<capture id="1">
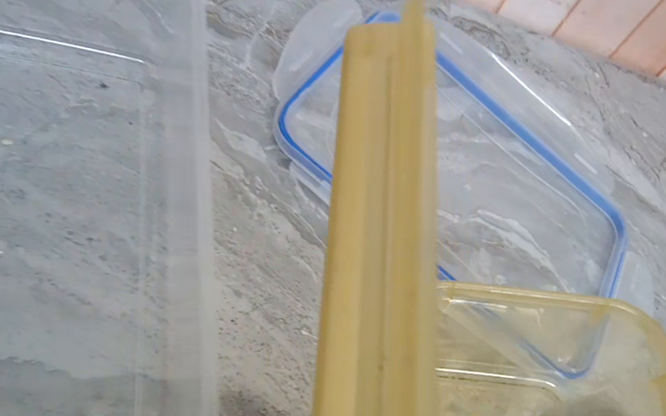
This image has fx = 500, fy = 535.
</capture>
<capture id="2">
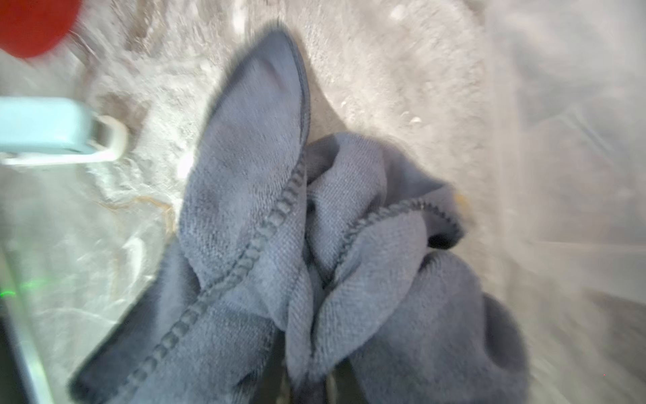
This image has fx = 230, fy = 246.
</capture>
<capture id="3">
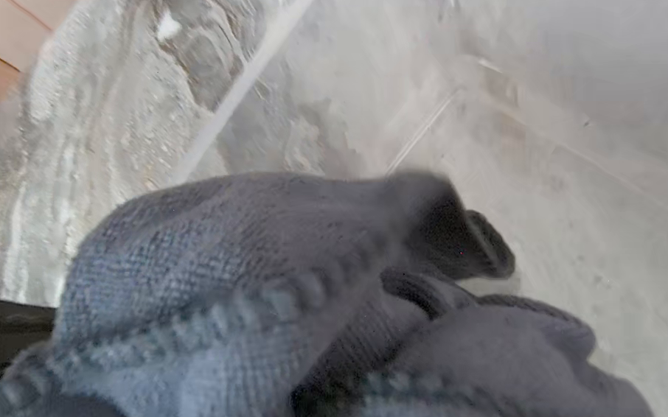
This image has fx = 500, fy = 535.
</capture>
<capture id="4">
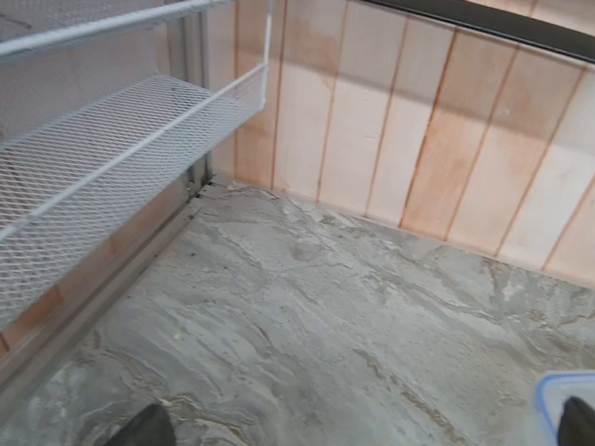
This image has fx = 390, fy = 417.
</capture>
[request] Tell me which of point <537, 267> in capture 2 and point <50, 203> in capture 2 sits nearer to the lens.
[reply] point <537, 267> in capture 2
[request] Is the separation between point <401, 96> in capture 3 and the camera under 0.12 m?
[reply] no
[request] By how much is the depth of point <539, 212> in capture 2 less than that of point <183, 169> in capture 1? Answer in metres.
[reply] 0.137
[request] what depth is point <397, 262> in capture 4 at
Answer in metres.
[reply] 0.436
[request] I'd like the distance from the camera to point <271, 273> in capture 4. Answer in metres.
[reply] 0.415
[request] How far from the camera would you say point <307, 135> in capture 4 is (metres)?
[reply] 0.465
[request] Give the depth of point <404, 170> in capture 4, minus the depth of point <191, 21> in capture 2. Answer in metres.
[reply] 0.275
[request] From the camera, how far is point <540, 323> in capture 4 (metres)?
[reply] 0.379
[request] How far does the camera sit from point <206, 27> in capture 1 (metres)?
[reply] 0.316
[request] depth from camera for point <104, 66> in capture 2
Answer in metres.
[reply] 0.186
